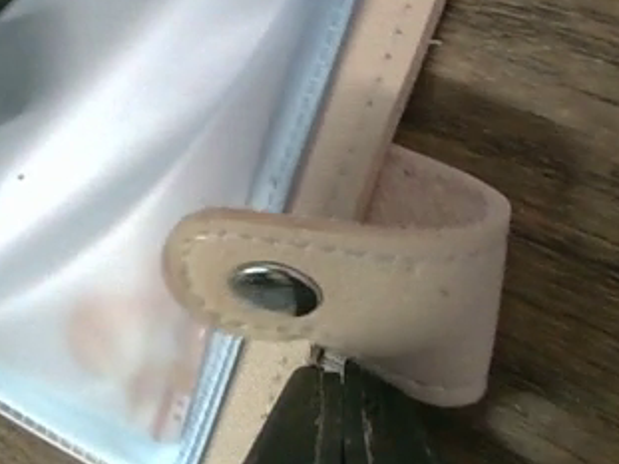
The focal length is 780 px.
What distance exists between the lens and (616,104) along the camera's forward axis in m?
0.08

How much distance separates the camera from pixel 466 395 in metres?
0.09

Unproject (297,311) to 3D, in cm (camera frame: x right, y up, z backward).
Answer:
(-0.1, -0.8, -8.4)

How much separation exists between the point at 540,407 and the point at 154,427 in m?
0.05

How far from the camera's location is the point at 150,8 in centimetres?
9.3

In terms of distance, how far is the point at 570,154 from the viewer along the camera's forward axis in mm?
84

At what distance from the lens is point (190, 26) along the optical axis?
92 mm

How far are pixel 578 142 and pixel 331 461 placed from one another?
0.04m

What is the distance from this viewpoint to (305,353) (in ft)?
0.32

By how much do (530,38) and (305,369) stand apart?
4.5 centimetres

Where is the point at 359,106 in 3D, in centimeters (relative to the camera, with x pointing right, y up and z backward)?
(0.6, 1.5, -9.0)

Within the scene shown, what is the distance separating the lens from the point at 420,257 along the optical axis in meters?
0.08

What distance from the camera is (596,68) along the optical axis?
0.08 metres

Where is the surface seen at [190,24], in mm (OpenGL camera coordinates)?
(-14, 25, -92)

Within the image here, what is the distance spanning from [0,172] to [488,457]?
0.07 m

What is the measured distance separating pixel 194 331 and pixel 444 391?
33 mm

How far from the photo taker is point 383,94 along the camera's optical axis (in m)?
0.09
